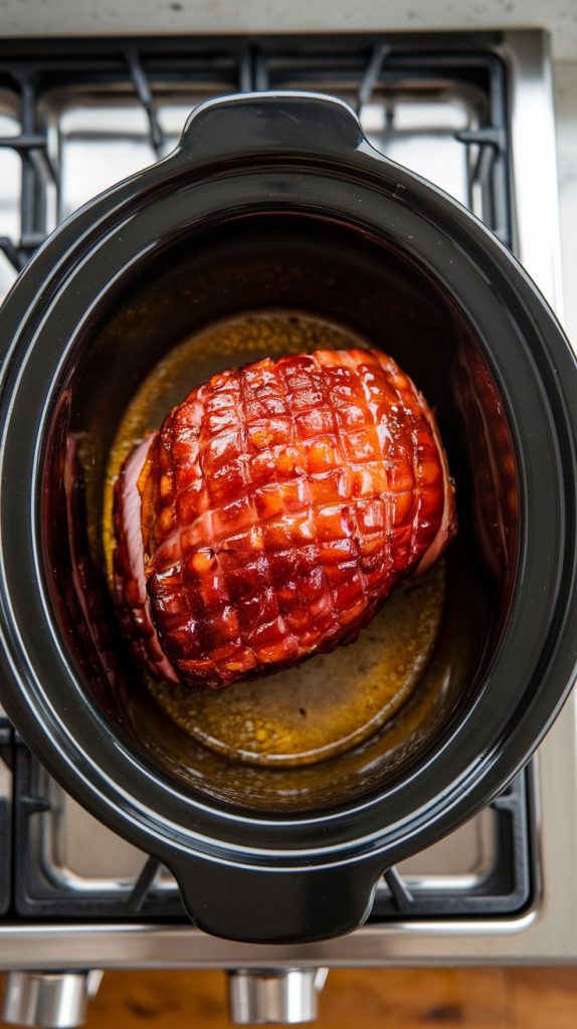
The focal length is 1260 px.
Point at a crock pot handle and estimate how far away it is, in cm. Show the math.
Position in the image: (275, 899)
Edges: (181, 895), (370, 901)
Apparent size = √((370 - 181)² + (901 - 895)²) = 189 px
True size ≈ 8.6 cm
Depth = focal length · true size / apparent size = 1260 · 8.6 / 189 = 57.3 cm
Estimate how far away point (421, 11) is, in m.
0.712
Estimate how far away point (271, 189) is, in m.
0.606
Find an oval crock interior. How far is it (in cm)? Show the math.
Position in the image: (464, 433)
Edges: (275, 215), (293, 808)
Apparent size = √((293 - 275)² + (808 - 215)²) = 593 px
True size ≈ 31.2 cm
Depth = focal length · true size / apparent size = 1260 · 31.2 / 593 = 66.3 cm
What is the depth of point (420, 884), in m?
0.711
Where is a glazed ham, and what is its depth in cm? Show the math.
Position in the image: (277, 513)
Edges: (130, 640), (419, 393)
Apparent size = √((419 - 130)² + (640 - 393)²) = 380 px
True size ≈ 19.4 cm
Depth = focal length · true size / apparent size = 1260 · 19.4 / 380 = 64.3 cm
